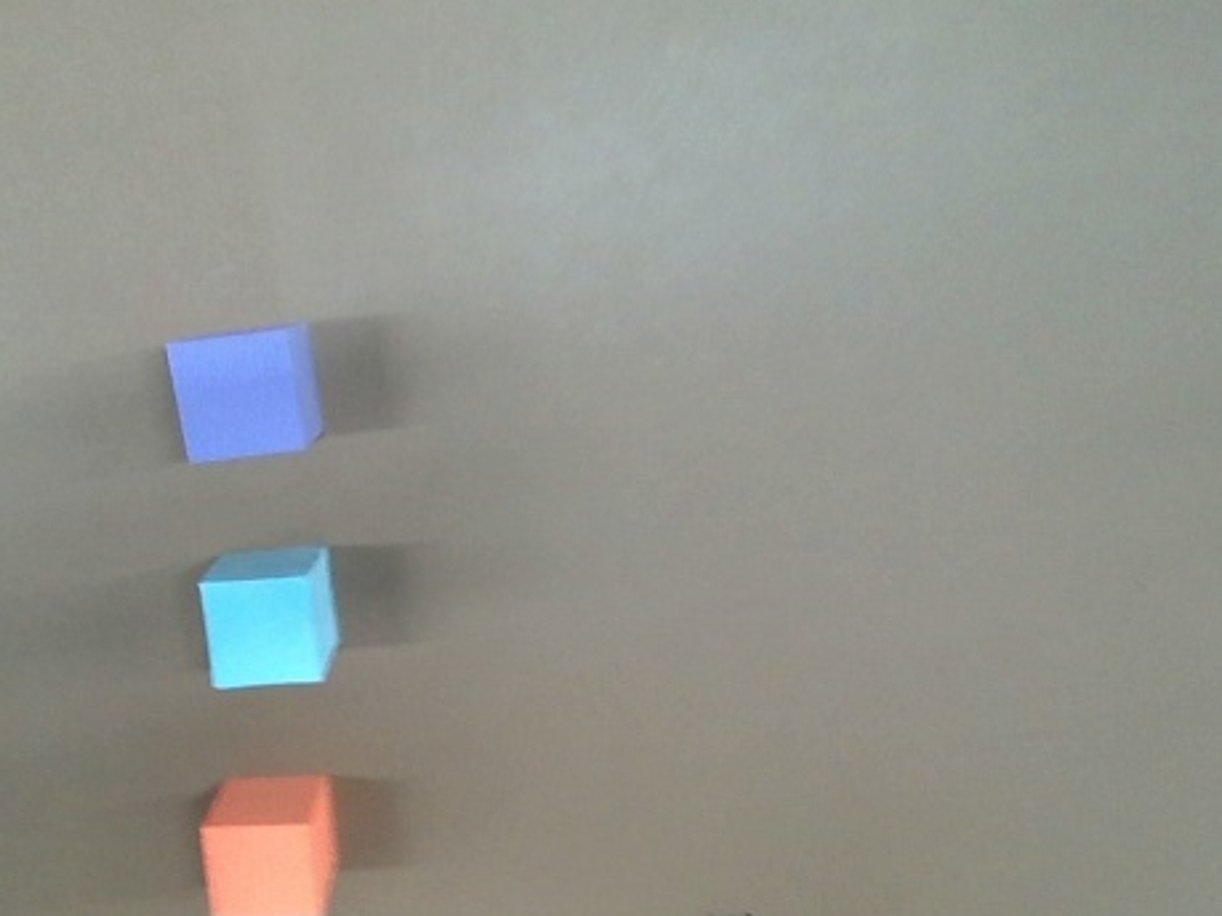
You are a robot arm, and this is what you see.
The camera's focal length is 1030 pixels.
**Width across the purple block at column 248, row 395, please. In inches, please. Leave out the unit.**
2.9

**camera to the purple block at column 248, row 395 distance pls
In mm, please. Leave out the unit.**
513

